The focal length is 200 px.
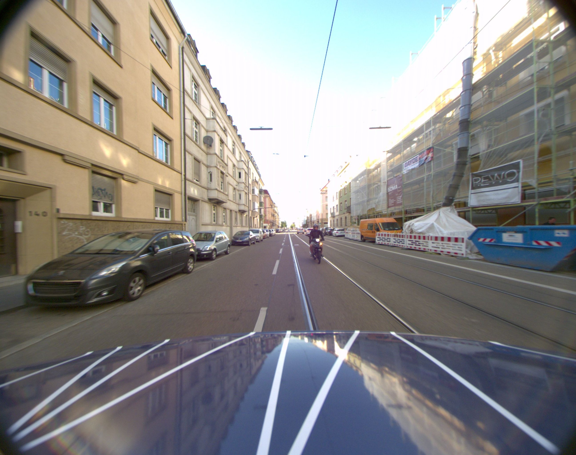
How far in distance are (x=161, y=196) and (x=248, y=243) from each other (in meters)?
8.31

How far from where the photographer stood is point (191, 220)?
16219 mm

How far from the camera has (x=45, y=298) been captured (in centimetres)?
363

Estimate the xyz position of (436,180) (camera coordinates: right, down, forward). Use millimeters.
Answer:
(10992, -3674, 15057)

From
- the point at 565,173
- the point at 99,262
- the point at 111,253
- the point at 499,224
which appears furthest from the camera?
the point at 499,224

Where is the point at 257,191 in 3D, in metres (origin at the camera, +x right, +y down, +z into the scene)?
(-6.96, -8.52, 45.10)

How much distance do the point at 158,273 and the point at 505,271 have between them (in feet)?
37.6

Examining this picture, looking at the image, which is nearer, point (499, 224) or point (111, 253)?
point (111, 253)

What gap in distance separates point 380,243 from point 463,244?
25.5 ft

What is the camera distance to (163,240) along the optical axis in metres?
6.12

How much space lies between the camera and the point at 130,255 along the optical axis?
4.96 m

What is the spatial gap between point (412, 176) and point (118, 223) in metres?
20.5

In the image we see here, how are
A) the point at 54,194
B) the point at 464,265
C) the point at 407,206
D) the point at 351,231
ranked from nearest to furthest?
the point at 54,194 → the point at 464,265 → the point at 407,206 → the point at 351,231

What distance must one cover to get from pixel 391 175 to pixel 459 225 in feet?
36.4

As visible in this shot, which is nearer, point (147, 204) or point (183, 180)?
point (147, 204)

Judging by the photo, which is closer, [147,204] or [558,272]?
[558,272]

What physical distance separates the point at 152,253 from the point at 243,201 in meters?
25.9

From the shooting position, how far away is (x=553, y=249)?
6.49 meters

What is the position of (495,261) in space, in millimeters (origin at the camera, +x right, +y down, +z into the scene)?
(8468, 1301, 8283)

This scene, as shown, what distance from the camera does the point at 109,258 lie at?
15.6 ft

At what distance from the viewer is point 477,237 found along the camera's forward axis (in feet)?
29.6

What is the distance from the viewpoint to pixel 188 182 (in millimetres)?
15170

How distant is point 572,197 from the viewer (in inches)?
299
